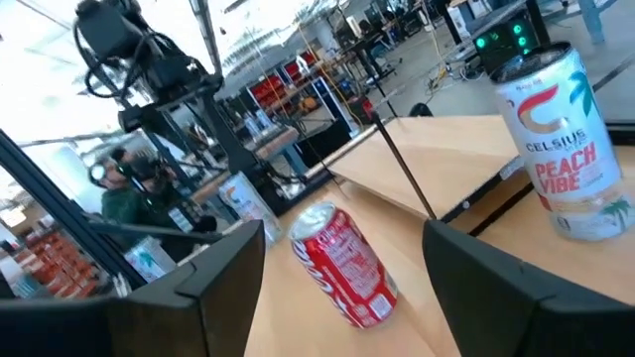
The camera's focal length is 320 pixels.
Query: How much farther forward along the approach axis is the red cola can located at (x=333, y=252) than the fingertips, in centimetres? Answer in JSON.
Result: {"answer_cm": 15.0}
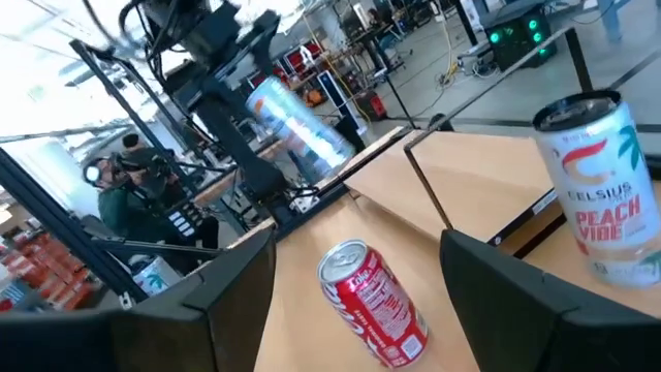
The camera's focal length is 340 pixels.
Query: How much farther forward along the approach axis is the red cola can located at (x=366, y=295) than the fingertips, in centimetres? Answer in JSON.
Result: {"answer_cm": 14.3}
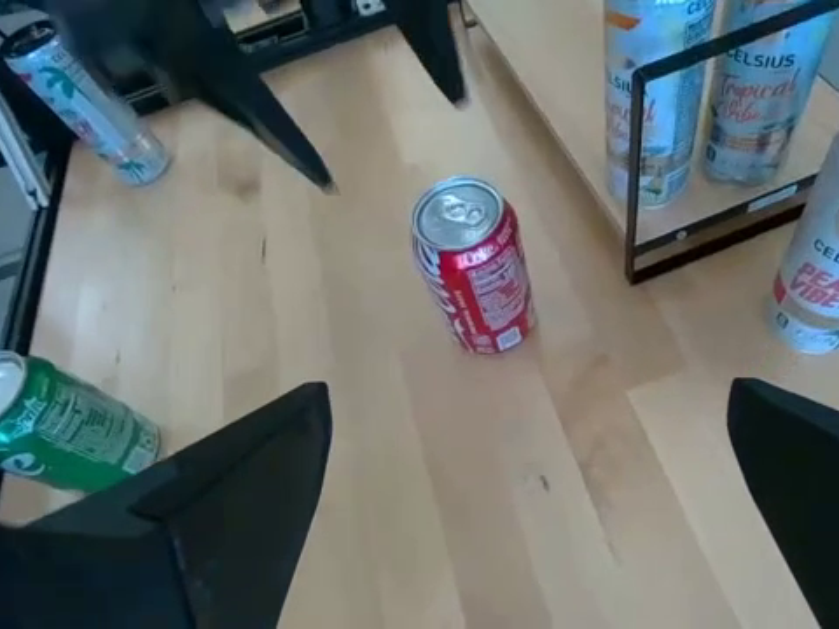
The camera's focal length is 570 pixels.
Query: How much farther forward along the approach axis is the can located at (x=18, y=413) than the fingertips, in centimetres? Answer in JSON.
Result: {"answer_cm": 18.4}
